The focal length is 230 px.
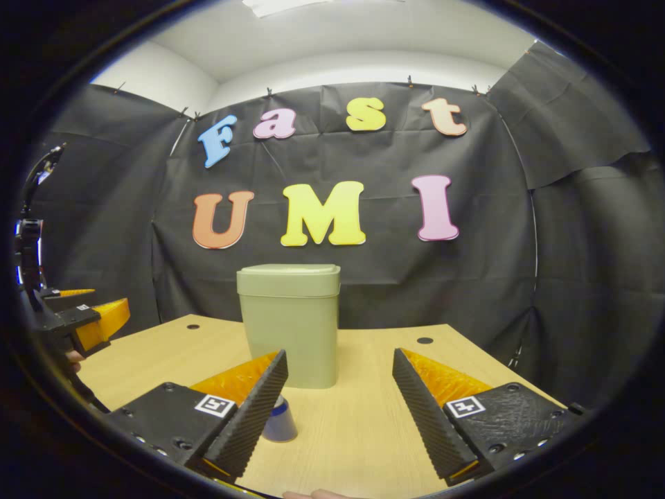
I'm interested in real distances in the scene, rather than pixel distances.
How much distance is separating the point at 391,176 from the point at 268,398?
941mm

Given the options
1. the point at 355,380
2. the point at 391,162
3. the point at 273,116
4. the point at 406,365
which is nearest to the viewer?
the point at 406,365

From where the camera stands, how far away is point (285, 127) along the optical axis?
3.198 ft

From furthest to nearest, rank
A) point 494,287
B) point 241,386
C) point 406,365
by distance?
point 494,287 → point 406,365 → point 241,386

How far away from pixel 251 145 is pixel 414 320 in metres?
1.215

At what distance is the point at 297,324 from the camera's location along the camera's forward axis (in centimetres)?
38.0

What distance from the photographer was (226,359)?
504mm

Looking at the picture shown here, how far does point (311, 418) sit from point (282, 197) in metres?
0.915

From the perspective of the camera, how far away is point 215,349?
0.558 meters

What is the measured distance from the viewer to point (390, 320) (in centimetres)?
82.7

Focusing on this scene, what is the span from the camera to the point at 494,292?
2.335ft

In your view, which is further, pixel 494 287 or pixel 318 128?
pixel 318 128

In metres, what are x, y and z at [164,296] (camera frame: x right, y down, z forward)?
(-0.907, 0.269, 0.909)

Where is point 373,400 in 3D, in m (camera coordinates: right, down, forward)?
(0.078, 0.343, 0.341)

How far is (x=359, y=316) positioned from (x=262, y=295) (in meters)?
0.564

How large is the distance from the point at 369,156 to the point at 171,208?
3.410 ft

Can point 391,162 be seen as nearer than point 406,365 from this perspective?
No

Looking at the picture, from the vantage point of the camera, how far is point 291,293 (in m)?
0.377

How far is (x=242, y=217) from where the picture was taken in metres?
0.949

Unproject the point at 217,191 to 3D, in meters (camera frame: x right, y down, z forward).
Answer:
(-0.569, -0.327, 0.961)

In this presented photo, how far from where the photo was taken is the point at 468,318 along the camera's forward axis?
74.4 cm

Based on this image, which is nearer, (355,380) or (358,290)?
(355,380)

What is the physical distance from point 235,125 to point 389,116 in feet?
2.769
